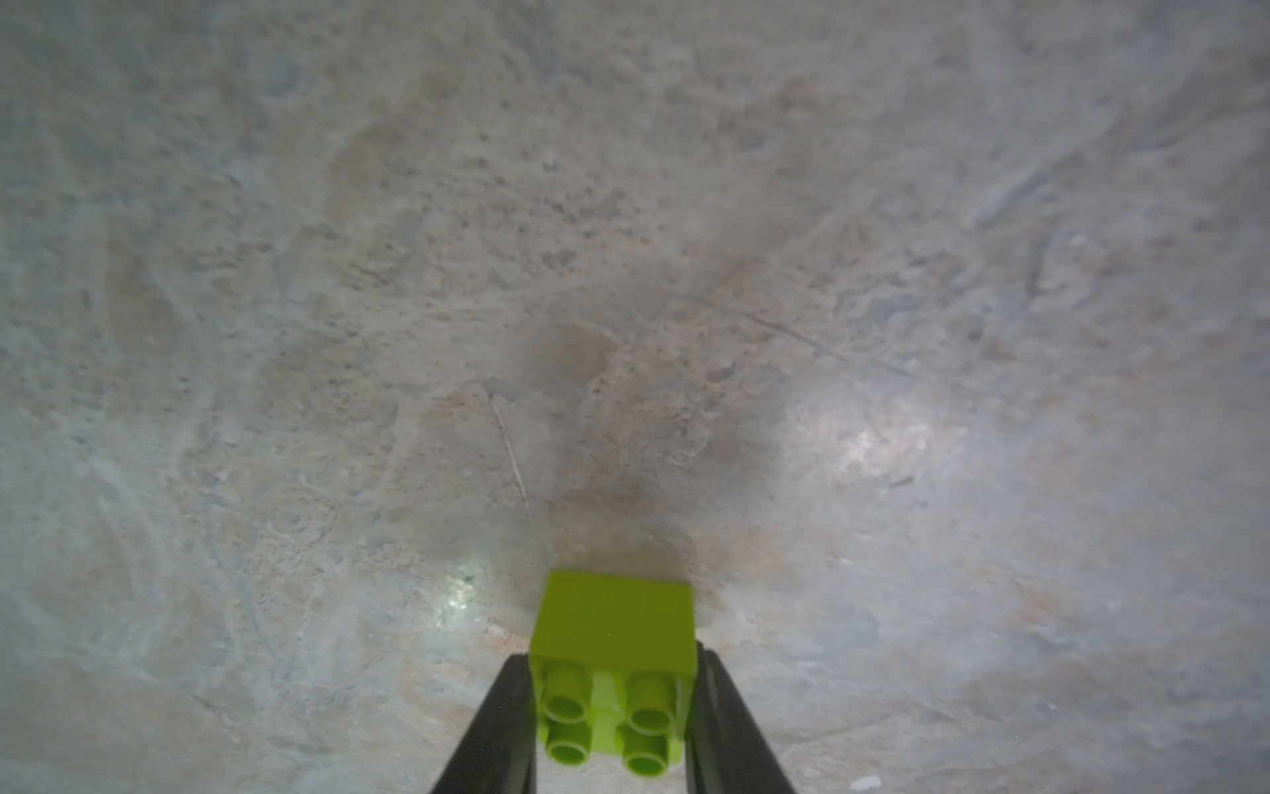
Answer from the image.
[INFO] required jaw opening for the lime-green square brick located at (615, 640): 3.0 centimetres
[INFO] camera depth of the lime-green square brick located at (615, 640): 8.3 centimetres
